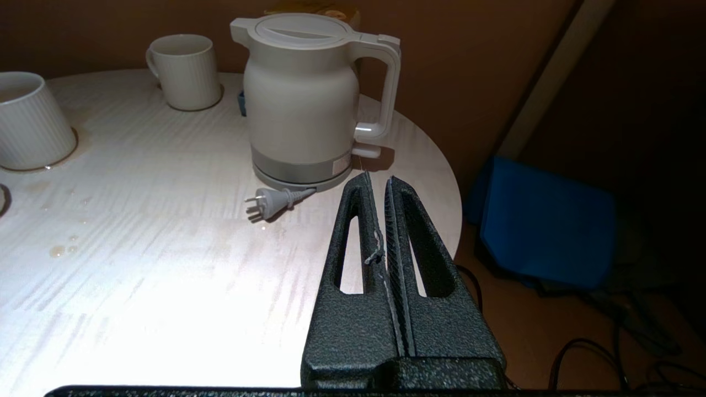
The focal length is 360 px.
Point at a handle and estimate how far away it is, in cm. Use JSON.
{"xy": [148, 54], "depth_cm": 53.7}
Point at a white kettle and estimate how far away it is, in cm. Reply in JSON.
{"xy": [305, 46], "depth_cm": 33.4}
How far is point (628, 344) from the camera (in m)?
0.635
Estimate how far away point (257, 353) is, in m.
0.303
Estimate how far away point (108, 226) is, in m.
0.381
